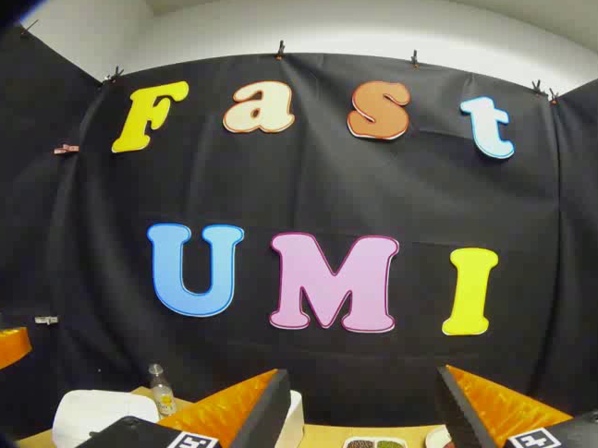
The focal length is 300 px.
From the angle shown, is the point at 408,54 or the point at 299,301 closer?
the point at 299,301

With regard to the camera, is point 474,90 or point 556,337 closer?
point 556,337

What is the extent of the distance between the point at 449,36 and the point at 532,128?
67.0 cm

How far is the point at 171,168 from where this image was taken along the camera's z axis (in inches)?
35.66

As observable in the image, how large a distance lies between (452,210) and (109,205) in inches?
43.80

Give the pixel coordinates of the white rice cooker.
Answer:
[101,415]

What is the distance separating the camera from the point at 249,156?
0.926 m

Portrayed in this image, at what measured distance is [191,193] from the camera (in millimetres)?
904

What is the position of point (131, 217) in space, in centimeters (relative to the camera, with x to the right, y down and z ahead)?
(-55.9, -3.1, 86.6)

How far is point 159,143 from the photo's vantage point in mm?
901

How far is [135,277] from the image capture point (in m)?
0.851

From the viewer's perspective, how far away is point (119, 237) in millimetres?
851

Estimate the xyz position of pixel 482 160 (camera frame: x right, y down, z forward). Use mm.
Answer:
(599, -256, 834)

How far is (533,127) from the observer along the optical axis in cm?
83.1

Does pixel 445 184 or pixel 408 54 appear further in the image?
pixel 408 54

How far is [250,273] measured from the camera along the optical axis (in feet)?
2.835

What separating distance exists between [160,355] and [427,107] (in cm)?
132.5

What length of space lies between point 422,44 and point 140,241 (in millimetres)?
1429
